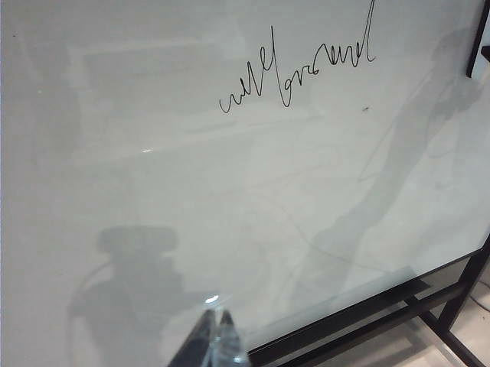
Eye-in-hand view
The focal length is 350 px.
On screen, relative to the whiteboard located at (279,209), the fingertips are lower.
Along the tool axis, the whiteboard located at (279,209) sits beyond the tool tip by 13.2 inches.
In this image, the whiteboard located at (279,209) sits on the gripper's right.
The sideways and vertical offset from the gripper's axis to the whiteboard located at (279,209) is 1.8 inches to the right and 7.2 inches down.
